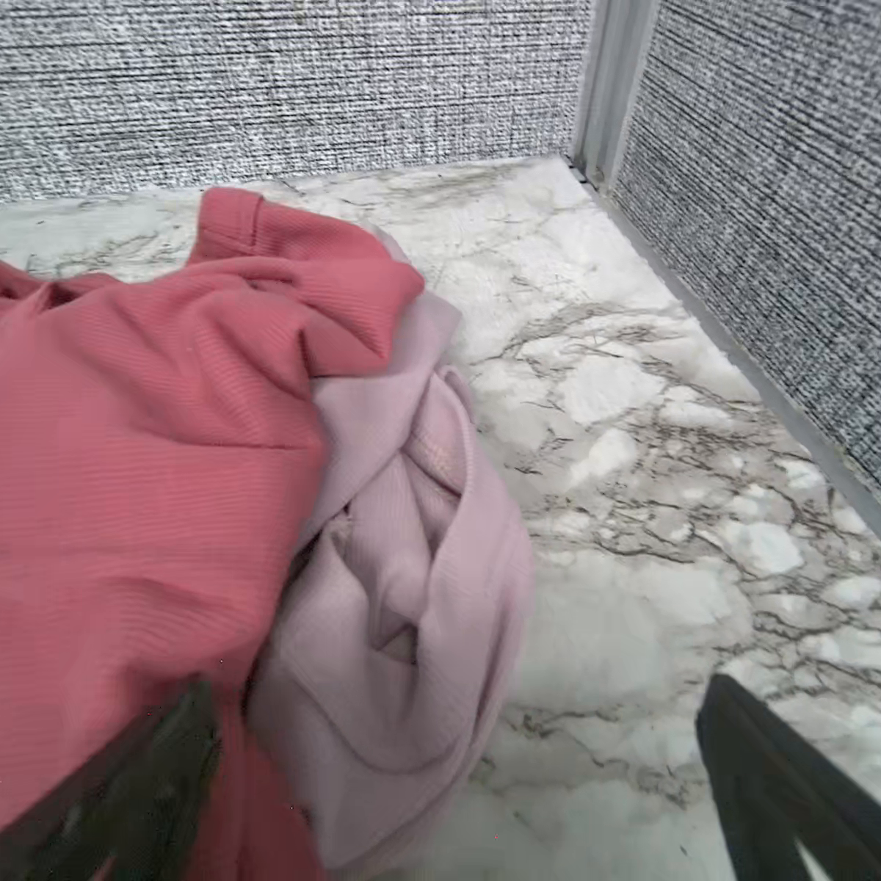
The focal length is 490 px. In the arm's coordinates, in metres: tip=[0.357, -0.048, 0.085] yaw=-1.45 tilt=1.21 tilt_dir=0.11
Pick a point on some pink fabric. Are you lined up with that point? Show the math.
Pink fabric: at (376, 692)
Where the gripper would land if lowered straight down: (454, 753)
Offset right in the picture ≈ -0.021 m
Offset up in the picture ≈ 0.013 m
Picture right, in the arm's axes = (cos(yaw), sin(yaw)) = (cos(-1.45), sin(-1.45)) = (0.121, -0.993)
Picture up, in the arm's axes = (-sin(yaw), cos(yaw)) = (0.993, 0.121)
Move = offset right × picture right + offset up × picture up = -0.021 × (0.121, -0.993) + 0.013 × (0.993, 0.121) = (0.010, 0.022) m
Goal = tip + move = (0.357, -0.048) + (0.010, 0.022) = (0.367, -0.026) m
Distance to move = √(0.010² + 0.022²) = 0.024 m
Lined up (within 0.02 m)? 0.024 ≥ 0.02, so no
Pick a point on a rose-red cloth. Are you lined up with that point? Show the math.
Rose-red cloth: at (43, 509)
Where the gripper would land if lowered straight down: (454, 753)
Offset right in the picture ≈ -0.091 m
Offset up in the picture ≈ 0.035 m
Picture right, in the arm's axes = (cos(yaw), sin(yaw)) = (cos(-1.45), sin(-1.45)) = (0.121, -0.993)
Picture up, in the arm's axes = (-sin(yaw), cos(yaw)) = (0.993, 0.121)
Move = offset right × picture right + offset up × picture up = -0.091 × (0.121, -0.993) + 0.035 × (0.993, 0.121) = (0.024, 0.095) m
Goal = tip + move = (0.357, -0.048) + (0.024, 0.095) = (0.381, 0.047) m
Distance to move = √(0.024² + 0.095²) = 0.098 m
Lined up (within 0.02 m)? 0.098 ≥ 0.02, so no
